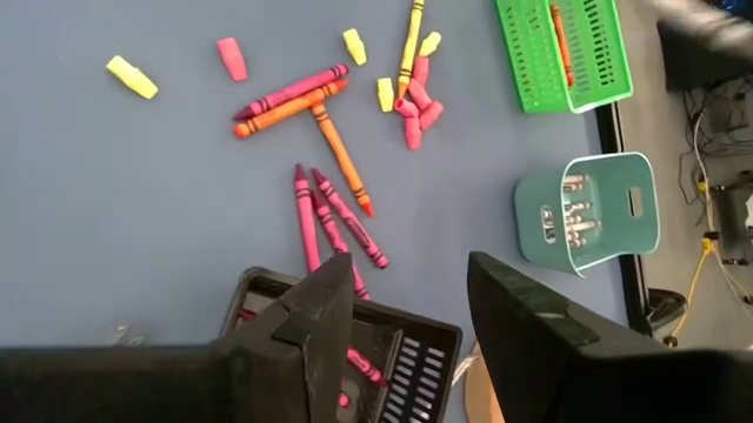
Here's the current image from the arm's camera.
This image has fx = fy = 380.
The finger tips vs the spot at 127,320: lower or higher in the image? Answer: higher
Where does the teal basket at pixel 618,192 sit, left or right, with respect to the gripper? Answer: right
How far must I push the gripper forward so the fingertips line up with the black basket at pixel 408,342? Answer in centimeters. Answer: 13.3 cm
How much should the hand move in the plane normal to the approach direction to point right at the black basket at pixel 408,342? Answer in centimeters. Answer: right by 1.4 cm / down by 13.3 cm
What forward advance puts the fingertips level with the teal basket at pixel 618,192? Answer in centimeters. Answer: 29.9 cm
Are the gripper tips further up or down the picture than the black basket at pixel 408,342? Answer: up
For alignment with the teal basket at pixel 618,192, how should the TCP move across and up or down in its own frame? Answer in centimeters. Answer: right by 25.3 cm / down by 7.1 cm
